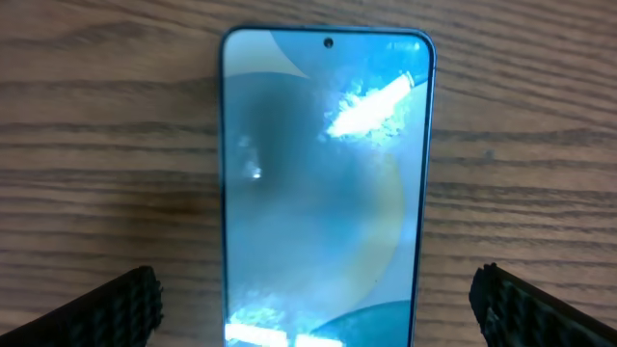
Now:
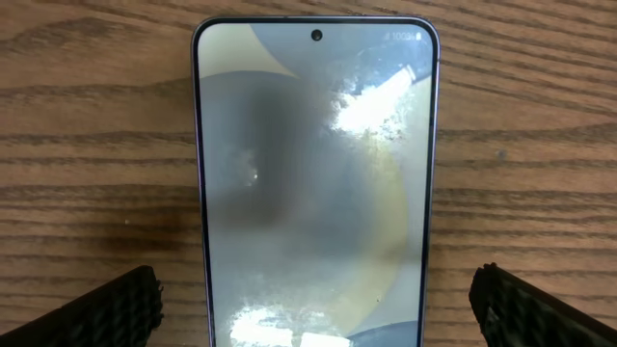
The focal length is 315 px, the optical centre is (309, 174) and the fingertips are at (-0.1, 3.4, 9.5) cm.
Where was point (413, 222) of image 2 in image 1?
[408, 211]
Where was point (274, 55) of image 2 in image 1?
[290, 59]
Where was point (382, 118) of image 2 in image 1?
[383, 117]
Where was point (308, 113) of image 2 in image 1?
[318, 110]
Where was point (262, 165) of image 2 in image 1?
[275, 155]
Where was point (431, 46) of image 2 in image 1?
[428, 56]
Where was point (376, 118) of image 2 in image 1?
[378, 117]
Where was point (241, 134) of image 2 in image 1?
[258, 127]
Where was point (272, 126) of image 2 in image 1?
[286, 121]
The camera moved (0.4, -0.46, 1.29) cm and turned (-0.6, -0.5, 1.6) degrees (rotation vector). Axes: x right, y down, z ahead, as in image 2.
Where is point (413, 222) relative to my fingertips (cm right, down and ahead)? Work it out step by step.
Same point in image 1: (408, 211)
Lens distortion: small
Corrected for the turn = (408, 211) rotated by (0.6, 0.5, -1.6) degrees = (412, 205)
Disparity in y = 205 - 222 = -17 px
Pixels from centre = 205 - 174 = 31 px
Depth = (focal length × move down - pixels from centre × move ahead) / disparity = (315 × (-0.46) - 31 × 1.29) / (-17) = (-144.9 - 39.99) / (-17) = -184.89 / (-17) = 10.9 cm
Right of the camera = (x - centre x) × depth / focal length = (413 - 309) × 10.9 / 315 = 3.6 cm
Down from the camera = (y - centre y) × depth / focal length = (222 - 174) × 10.9 / 315 = 1.7 cm
From the fingertips = (right, down, depth) - fingertips = (3.6, 1.7, 10.9) - (-0.1, 3.4, 9.5) = (3.7, -1.7, 1.4) cm
Between the fingers? no
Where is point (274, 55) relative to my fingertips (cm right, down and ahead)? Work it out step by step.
Same point in image 1: (290, 59)
Lens distortion: small
Corrected for the turn = (290, 59) rotated by (0.6, 0.5, -1.6) degrees = (289, 56)
Disparity in x = 289 - 274 = 15 px
Pixels from centre = 289 - 309 = -20 px
Depth = (focal length × move right - pixels from centre × move ahead) / disparity = (315 × 0.4 - (-20) × 1.29) / 15 = (126 - (-25.8)) / 15 = 151.8 / 15 = 10.1 cm
Right of the camera = (x - centre x) × depth / focal length = (274 - 309) × 10.1 / 315 = -1.1 cm
Down from the camera = (y - centre y) × depth / focal length = (55 - 174) × 10.1 / 315 = -3.8 cm
From the fingertips = (right, down, depth) - fingertips = (-1.1, -3.8, 10.1) - (-0.1, 3.4, 9.5) = (-1.0, -7.2, 0.6) cm
Between the fingers? no
